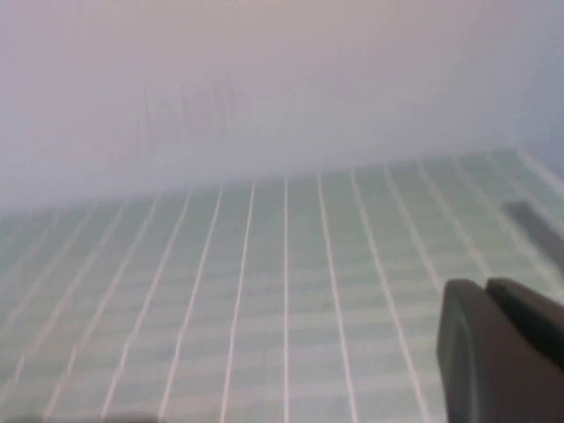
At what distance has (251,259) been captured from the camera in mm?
631

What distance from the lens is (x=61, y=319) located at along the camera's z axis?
572mm

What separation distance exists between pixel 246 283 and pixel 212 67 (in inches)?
12.88

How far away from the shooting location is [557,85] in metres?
0.747

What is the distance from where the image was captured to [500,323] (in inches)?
3.37

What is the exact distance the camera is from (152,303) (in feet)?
1.877

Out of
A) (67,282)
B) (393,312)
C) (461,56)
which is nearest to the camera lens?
(393,312)

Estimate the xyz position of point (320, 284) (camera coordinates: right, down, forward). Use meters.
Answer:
(0.042, 0.064, 0.557)

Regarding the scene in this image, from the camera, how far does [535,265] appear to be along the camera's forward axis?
53.2cm

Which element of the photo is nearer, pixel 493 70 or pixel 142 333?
pixel 142 333

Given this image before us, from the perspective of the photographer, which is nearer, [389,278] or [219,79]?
[389,278]

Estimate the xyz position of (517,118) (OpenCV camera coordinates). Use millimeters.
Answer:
(340, -149, 771)

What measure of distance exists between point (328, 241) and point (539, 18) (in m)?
0.406

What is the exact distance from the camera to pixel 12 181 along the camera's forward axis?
0.825m

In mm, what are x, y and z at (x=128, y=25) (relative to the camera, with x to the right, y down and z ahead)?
(-201, -261, 714)

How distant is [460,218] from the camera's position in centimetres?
64.7

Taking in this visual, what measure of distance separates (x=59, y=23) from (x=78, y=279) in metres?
0.343

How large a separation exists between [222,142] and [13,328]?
1.235 feet

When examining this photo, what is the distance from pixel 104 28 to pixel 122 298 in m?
0.368

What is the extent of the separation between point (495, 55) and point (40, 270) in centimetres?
66.5

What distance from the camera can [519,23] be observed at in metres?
0.706

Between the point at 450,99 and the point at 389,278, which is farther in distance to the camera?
the point at 450,99

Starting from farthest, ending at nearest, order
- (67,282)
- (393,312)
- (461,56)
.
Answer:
(461,56) > (67,282) > (393,312)
